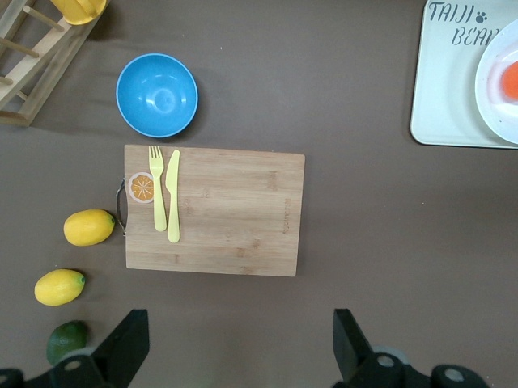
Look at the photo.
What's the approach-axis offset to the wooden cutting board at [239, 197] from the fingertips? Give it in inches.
Roughly 16.8in.
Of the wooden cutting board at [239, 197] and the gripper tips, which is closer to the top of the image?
The wooden cutting board at [239, 197].
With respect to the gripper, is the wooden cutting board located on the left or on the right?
Left.
